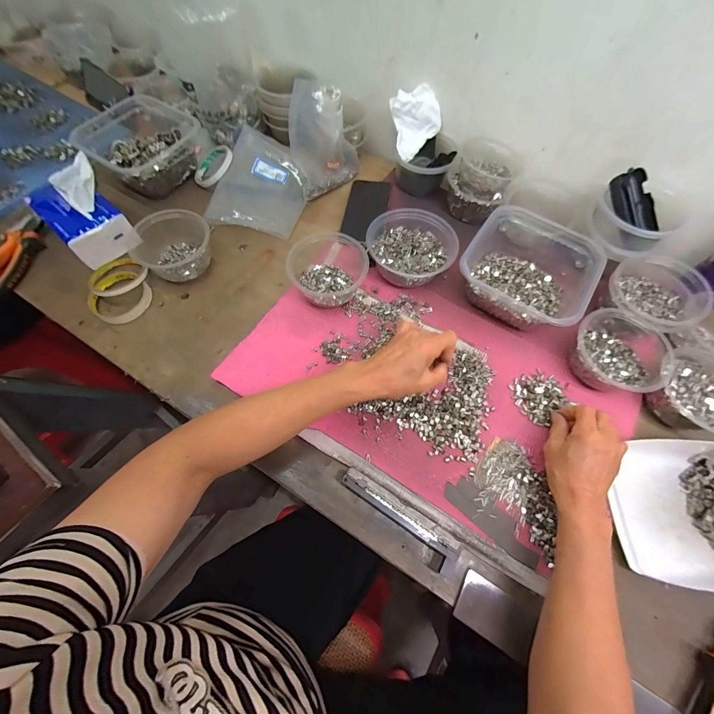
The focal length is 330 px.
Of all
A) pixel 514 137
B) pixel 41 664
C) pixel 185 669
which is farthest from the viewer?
pixel 514 137

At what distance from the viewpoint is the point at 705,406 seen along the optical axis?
0.425 metres

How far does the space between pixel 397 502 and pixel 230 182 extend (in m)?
0.595

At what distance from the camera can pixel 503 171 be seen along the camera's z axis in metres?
0.544

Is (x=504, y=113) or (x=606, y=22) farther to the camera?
(x=504, y=113)

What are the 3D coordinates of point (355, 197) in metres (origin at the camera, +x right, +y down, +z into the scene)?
(-0.003, -0.294, 0.601)

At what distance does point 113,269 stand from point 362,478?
0.513 m

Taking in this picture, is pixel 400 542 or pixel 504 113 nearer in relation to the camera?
pixel 400 542

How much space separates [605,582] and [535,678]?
4.21 inches

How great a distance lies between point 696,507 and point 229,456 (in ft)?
1.808

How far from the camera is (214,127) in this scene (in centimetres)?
62.8

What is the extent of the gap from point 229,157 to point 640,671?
90.5 centimetres

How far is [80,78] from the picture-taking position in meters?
0.704

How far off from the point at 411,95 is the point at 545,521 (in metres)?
0.665

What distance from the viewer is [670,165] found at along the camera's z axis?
0.458 meters

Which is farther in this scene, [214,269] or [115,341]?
[214,269]

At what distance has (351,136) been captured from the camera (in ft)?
2.069

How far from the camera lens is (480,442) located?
1.384ft

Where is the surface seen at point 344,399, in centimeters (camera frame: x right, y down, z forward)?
(-1.4, 4.6, 35.7)

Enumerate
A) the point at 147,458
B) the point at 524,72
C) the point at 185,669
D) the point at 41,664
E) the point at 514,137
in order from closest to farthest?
the point at 41,664 < the point at 185,669 < the point at 147,458 < the point at 524,72 < the point at 514,137

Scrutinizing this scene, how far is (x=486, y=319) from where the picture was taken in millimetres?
503

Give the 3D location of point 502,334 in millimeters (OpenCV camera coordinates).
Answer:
(220, -34, 493)

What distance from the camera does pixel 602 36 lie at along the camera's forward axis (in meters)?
0.415
